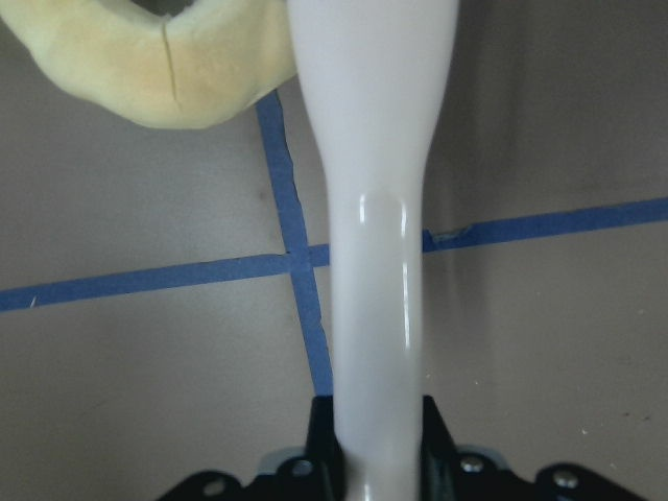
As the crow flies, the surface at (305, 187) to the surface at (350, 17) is 87 mm.
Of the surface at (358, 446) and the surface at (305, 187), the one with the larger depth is the surface at (305, 187).
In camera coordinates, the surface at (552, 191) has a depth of 186 mm.
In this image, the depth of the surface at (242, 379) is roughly 225 mm.
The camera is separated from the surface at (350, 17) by 106 mm.
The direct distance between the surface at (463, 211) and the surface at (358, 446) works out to 105 mm.
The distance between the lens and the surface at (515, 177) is 185 mm.
